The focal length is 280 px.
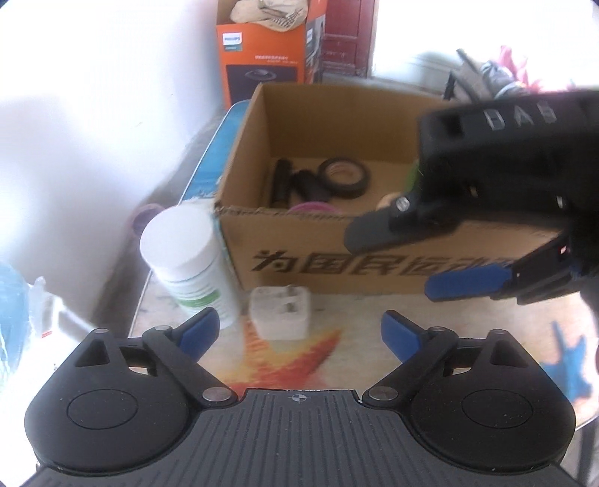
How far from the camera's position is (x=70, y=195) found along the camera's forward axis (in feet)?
2.02

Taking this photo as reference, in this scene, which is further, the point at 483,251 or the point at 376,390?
the point at 483,251

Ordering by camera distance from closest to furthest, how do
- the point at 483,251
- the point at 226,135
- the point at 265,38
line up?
the point at 483,251
the point at 226,135
the point at 265,38

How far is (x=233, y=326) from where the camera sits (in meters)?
0.25

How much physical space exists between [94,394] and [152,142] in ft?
3.81

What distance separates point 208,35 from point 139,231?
3.388 ft

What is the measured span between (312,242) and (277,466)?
0.17 metres

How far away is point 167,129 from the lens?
1.04 metres

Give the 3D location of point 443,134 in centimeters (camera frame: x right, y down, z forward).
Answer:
(4.3, -3.4, 7.1)

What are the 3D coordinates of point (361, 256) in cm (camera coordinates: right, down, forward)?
(4.7, 0.8, 21.5)

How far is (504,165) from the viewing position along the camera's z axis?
6.4 cm

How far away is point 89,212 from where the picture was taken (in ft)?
2.35

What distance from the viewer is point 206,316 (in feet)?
0.39

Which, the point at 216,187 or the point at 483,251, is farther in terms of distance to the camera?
the point at 216,187

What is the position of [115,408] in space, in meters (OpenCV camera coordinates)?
(-0.044, 0.038, 0.047)

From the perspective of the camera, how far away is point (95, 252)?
0.77 m

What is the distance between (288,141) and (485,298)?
0.32 meters

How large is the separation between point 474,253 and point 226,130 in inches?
16.87

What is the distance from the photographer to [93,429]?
0.04 metres

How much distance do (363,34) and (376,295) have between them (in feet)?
6.55

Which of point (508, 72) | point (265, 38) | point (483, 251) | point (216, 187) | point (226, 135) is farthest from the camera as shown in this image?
point (265, 38)

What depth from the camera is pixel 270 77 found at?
118.4 centimetres

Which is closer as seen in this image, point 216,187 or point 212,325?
point 212,325
